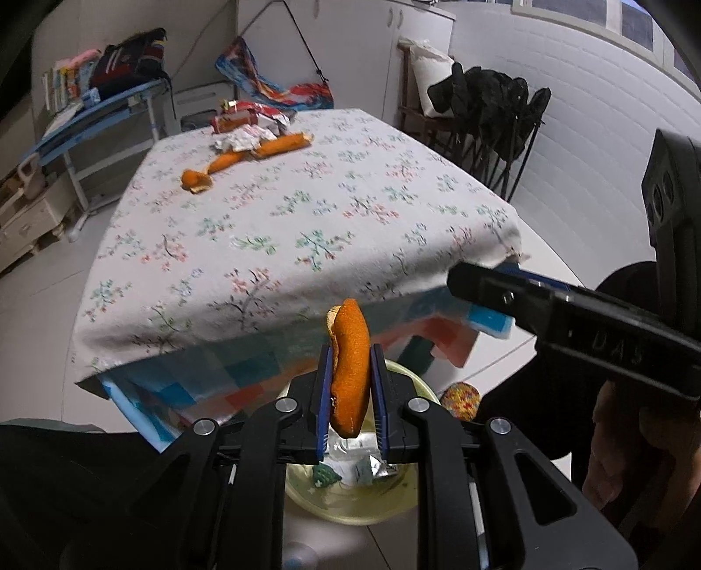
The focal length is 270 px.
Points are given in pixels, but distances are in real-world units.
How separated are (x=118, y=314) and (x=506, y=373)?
30.31 inches

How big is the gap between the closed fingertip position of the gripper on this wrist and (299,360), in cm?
17.9

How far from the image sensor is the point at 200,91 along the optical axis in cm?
85.8

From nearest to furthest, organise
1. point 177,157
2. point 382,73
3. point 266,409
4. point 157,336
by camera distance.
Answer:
point 266,409 → point 157,336 → point 177,157 → point 382,73

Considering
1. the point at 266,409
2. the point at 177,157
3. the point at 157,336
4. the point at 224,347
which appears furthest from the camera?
the point at 177,157

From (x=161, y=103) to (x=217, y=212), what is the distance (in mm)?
1207

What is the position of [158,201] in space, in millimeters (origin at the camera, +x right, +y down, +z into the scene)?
(-232, -101, 260)

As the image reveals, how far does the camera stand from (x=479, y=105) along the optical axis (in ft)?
2.67

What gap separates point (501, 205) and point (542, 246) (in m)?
0.98

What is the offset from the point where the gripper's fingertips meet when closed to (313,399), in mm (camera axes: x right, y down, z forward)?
(-11, 2, -49)

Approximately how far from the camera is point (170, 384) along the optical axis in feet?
0.70

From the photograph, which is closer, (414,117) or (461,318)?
(461,318)

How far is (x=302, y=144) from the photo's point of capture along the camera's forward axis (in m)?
0.36

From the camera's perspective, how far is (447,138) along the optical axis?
127.8cm

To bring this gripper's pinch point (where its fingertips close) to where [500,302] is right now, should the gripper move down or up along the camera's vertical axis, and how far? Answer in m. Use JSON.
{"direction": "up", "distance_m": 0.027}

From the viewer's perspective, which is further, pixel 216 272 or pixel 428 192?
pixel 428 192

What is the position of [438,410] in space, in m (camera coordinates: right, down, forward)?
(0.027, 0.038, 0.072)

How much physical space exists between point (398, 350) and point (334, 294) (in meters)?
0.44

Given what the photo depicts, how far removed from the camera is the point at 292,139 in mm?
348

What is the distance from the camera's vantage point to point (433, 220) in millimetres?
249

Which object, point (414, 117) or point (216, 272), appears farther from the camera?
point (414, 117)

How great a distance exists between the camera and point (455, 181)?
31.8cm

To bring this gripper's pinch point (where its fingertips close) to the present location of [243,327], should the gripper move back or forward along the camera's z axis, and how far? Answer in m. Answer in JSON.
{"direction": "forward", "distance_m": 0.065}

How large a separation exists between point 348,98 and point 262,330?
1.40 meters

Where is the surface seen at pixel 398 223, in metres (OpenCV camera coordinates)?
(0.046, -0.056, 0.241)

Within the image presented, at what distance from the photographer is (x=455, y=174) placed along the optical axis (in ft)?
1.10

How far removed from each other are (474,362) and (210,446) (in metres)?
0.68
